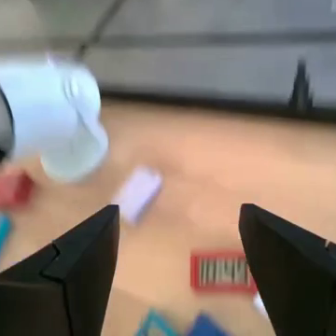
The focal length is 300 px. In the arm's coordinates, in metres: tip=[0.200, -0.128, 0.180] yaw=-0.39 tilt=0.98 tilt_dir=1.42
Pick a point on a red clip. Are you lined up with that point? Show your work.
Red clip: at (223, 271)
Spot straight below the gripper: (241, 307)
Error right in the picture ≈ -0.012 m
Error up in the picture ≈ 0.032 m
Picture right, in the arm's axes = (cos(yaw), sin(yaw)) = (cos(-0.39), sin(-0.39)) = (0.925, -0.380)
Picture up, in the arm's axes = (-sin(yaw), cos(yaw)) = (0.380, 0.925)
Move = error right · picture right + error up · picture up = -0.012 · (0.925, -0.380) + 0.032 · (0.380, 0.925) = (0.001, 0.034) m
Goal = tip + move = (0.200, -0.128) + (0.001, 0.034) = (0.201, -0.094) m
Length of the move = √(0.001² + 0.034²) = 0.034 m
Lined up (within 0.02 m)? 0.034 ≥ 0.02, so no
